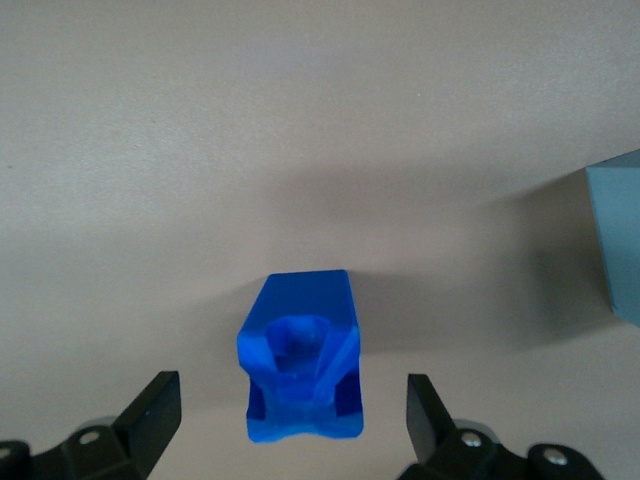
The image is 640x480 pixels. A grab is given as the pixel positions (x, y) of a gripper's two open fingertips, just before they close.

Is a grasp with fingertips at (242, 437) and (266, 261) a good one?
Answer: Yes

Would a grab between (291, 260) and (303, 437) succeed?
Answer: Yes

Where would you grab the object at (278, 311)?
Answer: [[226, 360], [383, 350]]

